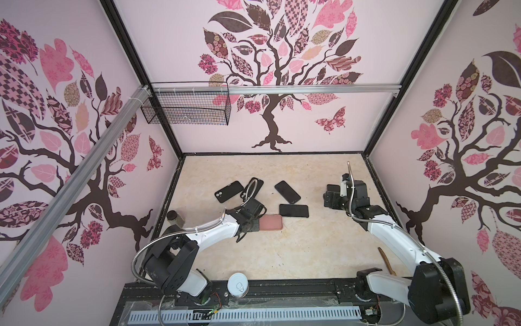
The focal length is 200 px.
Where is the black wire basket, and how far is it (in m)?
(209, 108), 0.821 m
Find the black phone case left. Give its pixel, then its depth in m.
(225, 193), 1.051 m
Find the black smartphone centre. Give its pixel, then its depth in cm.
(282, 187), 108.2 cm
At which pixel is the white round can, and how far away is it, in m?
(238, 285), 0.722 m
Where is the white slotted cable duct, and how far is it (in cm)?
(352, 313), 71.9 cm
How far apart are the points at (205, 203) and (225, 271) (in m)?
0.35
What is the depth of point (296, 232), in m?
0.92
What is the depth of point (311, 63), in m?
0.87
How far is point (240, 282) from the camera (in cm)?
72.9
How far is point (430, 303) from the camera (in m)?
0.40
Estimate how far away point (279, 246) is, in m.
0.87
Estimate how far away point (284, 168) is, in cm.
116.5
